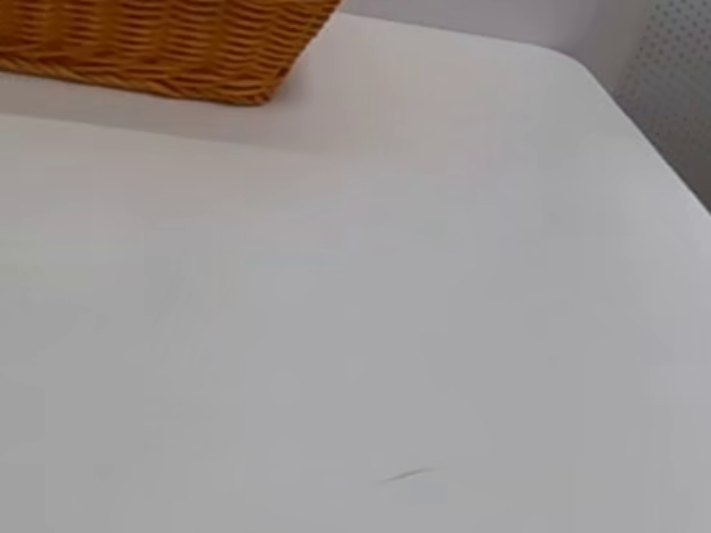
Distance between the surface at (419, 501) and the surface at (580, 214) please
Around 23.5 centimeters
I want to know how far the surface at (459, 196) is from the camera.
Around 48.6 centimeters
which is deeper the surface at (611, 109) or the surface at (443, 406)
The surface at (611, 109)
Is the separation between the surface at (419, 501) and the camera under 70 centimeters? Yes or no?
Yes
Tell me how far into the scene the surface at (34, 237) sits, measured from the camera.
Around 36.7 centimeters
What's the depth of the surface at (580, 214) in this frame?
Around 49.9 centimeters
